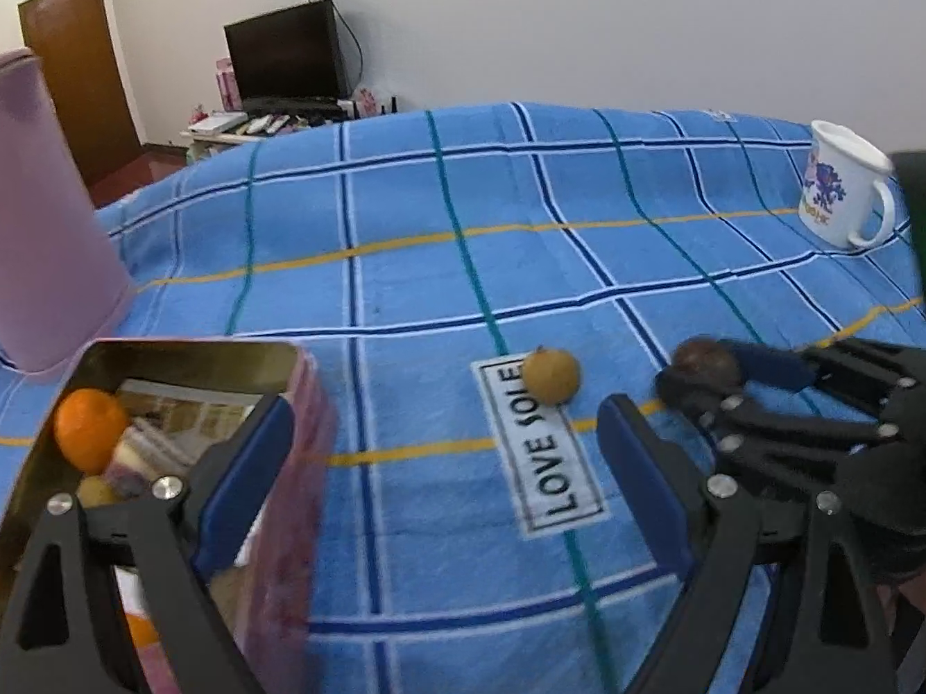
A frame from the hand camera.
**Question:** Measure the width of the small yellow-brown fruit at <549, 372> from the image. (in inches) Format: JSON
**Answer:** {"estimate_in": 1.1}

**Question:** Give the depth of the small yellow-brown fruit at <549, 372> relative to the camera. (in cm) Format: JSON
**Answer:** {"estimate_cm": 18.7}

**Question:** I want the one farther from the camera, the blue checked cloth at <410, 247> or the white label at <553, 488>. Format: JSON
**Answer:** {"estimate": "blue checked cloth"}

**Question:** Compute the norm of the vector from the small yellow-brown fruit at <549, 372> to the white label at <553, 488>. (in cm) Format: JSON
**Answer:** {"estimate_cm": 5.3}

